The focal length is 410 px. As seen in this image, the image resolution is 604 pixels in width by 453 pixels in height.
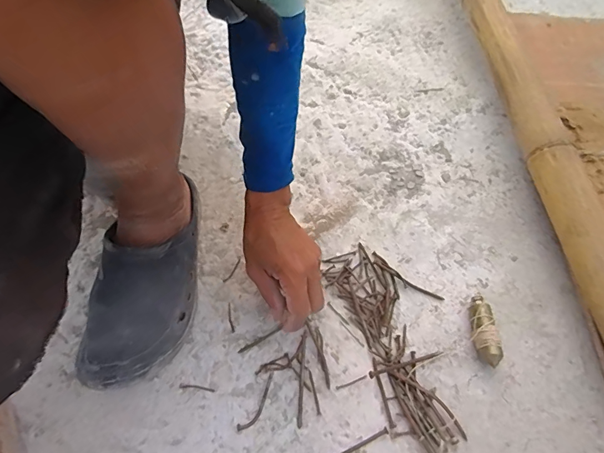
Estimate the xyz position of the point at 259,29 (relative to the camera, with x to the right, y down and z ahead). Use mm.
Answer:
(-38, -178, 366)

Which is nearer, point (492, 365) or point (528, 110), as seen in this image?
point (492, 365)

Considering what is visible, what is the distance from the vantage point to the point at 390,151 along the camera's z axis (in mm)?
623

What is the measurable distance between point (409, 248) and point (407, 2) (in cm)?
58.2

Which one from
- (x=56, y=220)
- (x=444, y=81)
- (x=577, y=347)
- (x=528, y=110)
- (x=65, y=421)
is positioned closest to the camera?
(x=56, y=220)

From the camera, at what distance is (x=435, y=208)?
0.57 metres

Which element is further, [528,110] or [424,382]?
[528,110]

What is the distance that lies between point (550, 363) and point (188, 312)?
423 millimetres

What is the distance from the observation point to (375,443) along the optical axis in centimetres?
42.1

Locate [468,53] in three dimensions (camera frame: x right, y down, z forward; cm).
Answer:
(31.5, -32.9, 76.9)

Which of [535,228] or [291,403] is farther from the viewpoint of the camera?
[535,228]

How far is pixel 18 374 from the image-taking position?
0.25 m

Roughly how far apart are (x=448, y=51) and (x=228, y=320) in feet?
2.08

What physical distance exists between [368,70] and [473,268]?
0.40 meters

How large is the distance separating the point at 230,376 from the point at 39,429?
0.20m

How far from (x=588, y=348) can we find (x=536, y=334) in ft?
0.18

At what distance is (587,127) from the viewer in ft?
2.05

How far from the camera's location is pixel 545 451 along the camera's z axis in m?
0.43

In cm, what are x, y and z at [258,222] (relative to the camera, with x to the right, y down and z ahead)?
(-4.6, -0.4, 43.2)

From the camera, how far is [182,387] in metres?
0.44

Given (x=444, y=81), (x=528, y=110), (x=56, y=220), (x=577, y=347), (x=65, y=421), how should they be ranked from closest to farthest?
(x=56, y=220) < (x=65, y=421) < (x=577, y=347) < (x=528, y=110) < (x=444, y=81)

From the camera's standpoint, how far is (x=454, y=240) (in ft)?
1.81

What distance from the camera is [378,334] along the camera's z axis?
48.2cm
